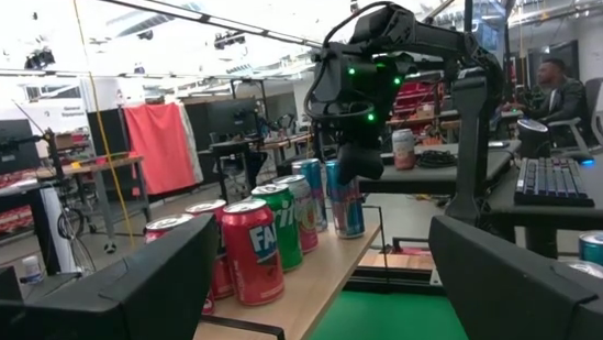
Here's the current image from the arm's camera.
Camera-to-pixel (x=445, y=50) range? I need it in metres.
0.549 metres.
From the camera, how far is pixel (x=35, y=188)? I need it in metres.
2.745 metres.
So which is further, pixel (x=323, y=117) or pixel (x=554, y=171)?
Pixel (x=554, y=171).
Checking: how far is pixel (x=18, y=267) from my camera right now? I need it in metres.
3.011 metres.
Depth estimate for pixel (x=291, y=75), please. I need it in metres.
5.414 metres.
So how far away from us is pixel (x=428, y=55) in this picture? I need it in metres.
0.575 metres.
